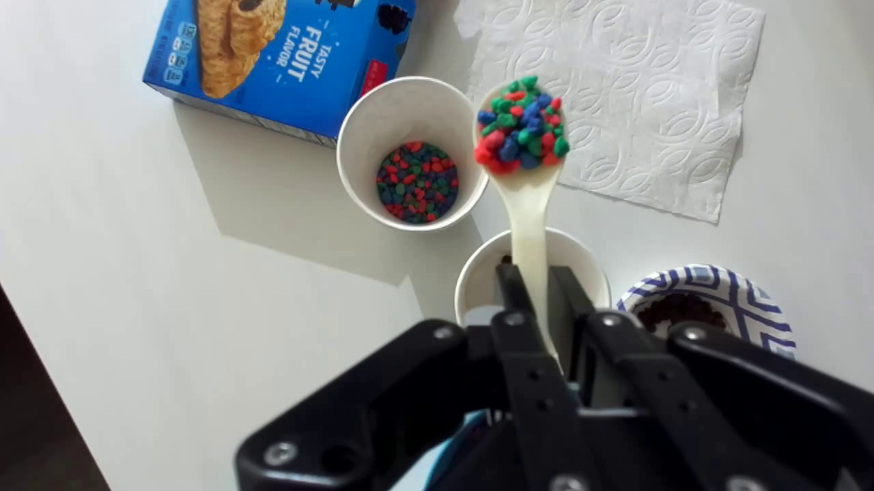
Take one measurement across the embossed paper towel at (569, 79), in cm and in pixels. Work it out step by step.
Real size ≈ 22.0 cm
Edges: (474, 60), (741, 116)
Size in the image = √((741 − 474)² + (116 − 60)²) = 273 px
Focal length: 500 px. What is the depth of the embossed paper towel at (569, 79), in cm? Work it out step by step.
Distance from the camera = focal length × real size / size in the image = 500 × 22.0 / 273 = 40.3 cm
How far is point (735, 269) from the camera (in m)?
0.402
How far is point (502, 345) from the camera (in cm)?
11.4
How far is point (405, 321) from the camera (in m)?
0.392
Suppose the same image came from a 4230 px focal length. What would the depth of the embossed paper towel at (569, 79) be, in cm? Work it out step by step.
Distance from the camera = focal length × real size / size in the image = 4230 × 22.0 / 273 = 340.9 cm
